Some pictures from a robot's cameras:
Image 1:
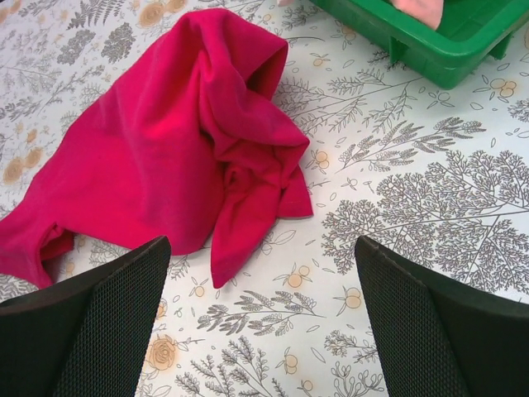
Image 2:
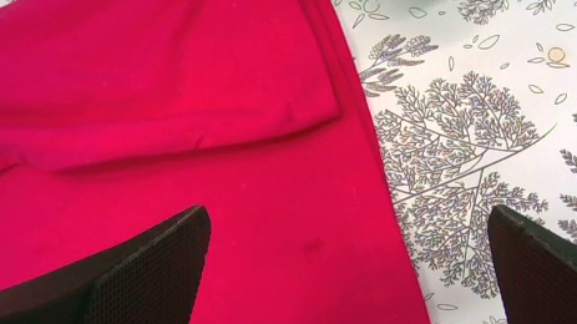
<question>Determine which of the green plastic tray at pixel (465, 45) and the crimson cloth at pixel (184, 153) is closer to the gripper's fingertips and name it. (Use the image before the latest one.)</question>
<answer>crimson cloth</answer>
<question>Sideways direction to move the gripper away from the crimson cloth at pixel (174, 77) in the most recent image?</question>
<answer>right</answer>
